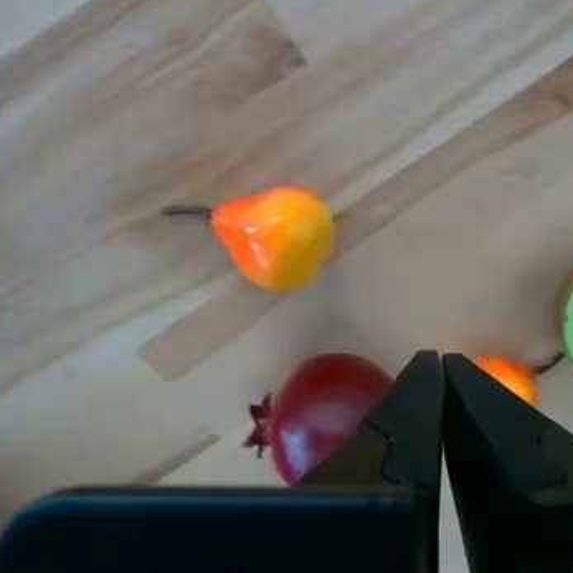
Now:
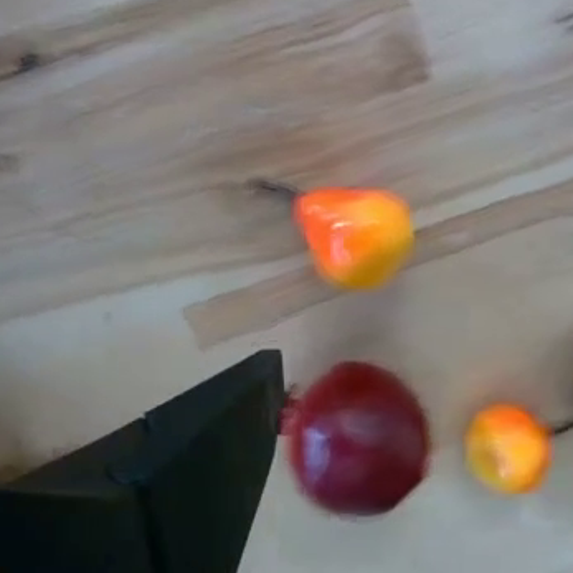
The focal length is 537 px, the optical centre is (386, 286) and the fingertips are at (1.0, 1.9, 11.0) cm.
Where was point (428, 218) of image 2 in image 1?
[345, 200]
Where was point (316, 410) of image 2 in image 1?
[288, 413]
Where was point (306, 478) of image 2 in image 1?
[292, 480]
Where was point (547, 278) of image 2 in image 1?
[486, 223]
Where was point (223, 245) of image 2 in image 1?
[157, 278]
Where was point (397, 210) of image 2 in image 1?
[303, 202]
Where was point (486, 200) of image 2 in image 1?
[399, 165]
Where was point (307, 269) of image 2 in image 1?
[243, 280]
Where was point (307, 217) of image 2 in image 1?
[222, 231]
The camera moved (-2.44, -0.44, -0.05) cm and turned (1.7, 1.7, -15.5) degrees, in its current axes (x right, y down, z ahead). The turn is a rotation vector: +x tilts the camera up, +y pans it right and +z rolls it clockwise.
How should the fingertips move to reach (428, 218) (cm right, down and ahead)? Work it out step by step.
Same point in image 1: (345, 200)
Lens distortion: small
Without the rotation = (345, 200) rotated by (-1.7, -1.7, 15.5) degrees = (352, 206)
Shift in x = 352 - 428 = -76 px
Pixels from centre = 352 - 386 = -34 px
Depth = (focal length * move right - pixels from centre * move ahead) / shift = (537 * (-2.44) - (-34) * (-0.05)) / (-76) = (-1310.28 - 1.7) / (-76) = -1311.98 / (-76) = 17.3 cm
Right of the camera = (x - centre x) * depth / focal length = (428 - 386) * 17.3 / 537 = 1.4 cm
Down from the camera = (y - centre y) * depth / focal length = (218 - 286) * 17.3 / 537 = -2.2 cm
From the fingertips = (right, down, depth) - fingertips = (1.4, -2.2, 17.3) - (1.0, 1.9, 11.0) = (0.4, -4.1, 6.3) cm
Between the fingers? no
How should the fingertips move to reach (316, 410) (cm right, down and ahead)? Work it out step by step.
Same point in image 1: (288, 413)
Lens distortion: small
Without the rotation = (288, 413) rotated by (-1.7, -1.7, 15.5) degrees = (238, 397)
Shift in x = 238 - 316 = -78 px
Pixels from centre = 238 - 386 = -148 px
Depth = (focal length * move right - pixels from centre * move ahead) / shift = (537 * (-2.44) - (-148) * (-0.05)) / (-78) = (-1310.28 - 7.4) / (-78) = -1317.68 / (-78) = 16.9 cm
Right of the camera = (x - centre x) * depth / focal length = (316 - 386) * 16.9 / 537 = -2.2 cm
Down from the camera = (y - centre y) * depth / focal length = (410 - 286) * 16.9 / 537 = 3.9 cm
From the fingertips = (right, down, depth) - fingertips = (-2.2, 3.9, 16.9) - (1.0, 1.9, 11.0) = (-3.2, 2.0, 5.9) cm
Between the fingers? no
